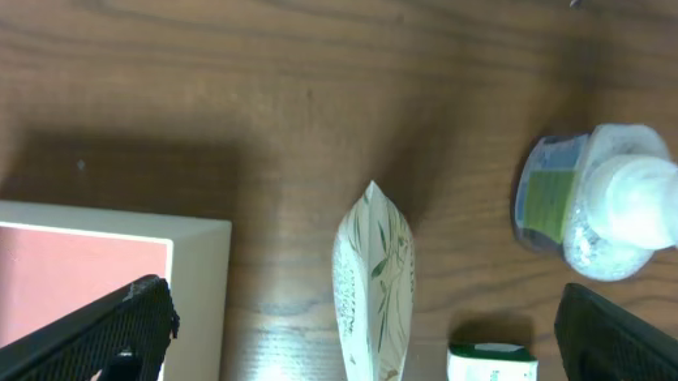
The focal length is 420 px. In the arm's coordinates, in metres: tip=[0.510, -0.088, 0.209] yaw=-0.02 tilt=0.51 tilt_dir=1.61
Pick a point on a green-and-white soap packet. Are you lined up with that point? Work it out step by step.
Green-and-white soap packet: pixel (490, 368)
Going straight down, the gripper lands at: (369, 232)
Offset right in the picture ≈ 0.080 m
Offset up in the picture ≈ -0.084 m
Picture right, in the arm's axes = (cos(yaw), sin(yaw)) = (cos(-0.02), sin(-0.02)) = (1.000, -0.020)
Picture up, in the arm's axes = (-sin(yaw), cos(yaw)) = (0.020, 1.000)
Move = offset right × picture right + offset up × picture up = 0.080 × (1.000, -0.020) + (-0.084) × (0.020, 1.000) = (0.078, -0.086) m
Goal = tip + move = (0.510, -0.088) + (0.078, -0.086) = (0.588, -0.174) m
Length of the move = √(0.078² + (-0.086)²) = 0.116 m
Lined up (within 0.02 m)? 0.116 ≥ 0.02, so no
